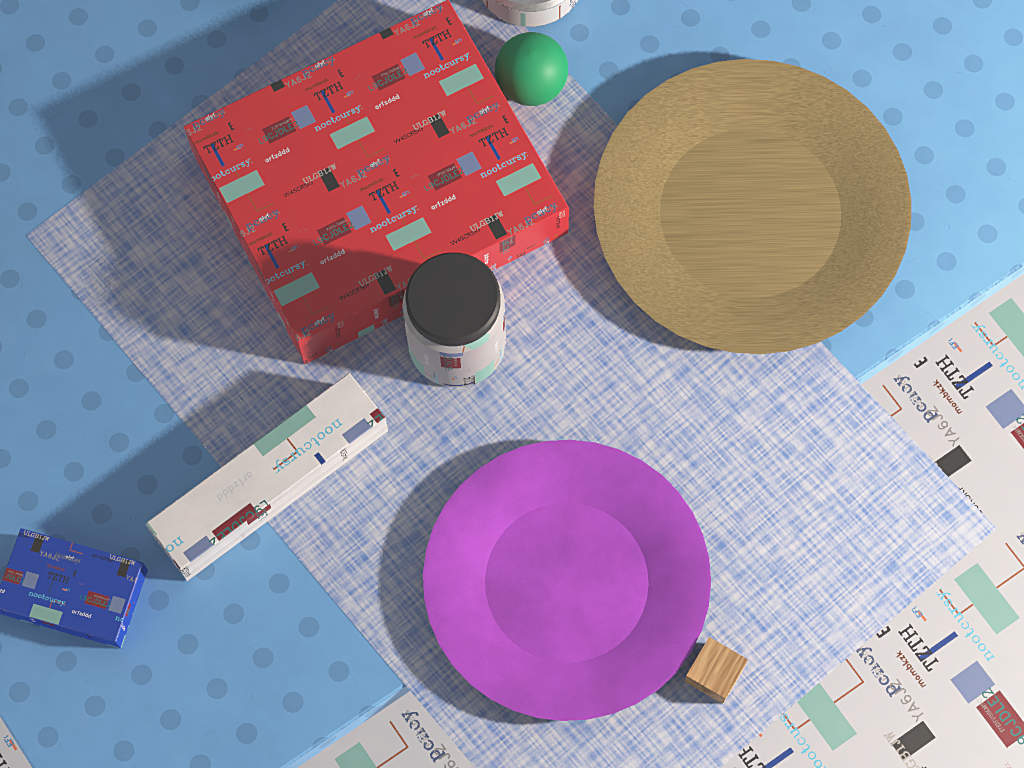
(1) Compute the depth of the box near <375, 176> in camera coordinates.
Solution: About 182 cm from the camera.
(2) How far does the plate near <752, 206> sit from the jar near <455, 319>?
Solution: The distance is about 28 cm.
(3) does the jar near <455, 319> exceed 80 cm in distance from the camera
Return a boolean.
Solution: true
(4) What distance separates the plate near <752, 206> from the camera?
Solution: About 186 cm.
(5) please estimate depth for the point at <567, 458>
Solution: 179 cm.
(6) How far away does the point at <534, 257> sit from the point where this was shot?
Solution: Around 185 cm.
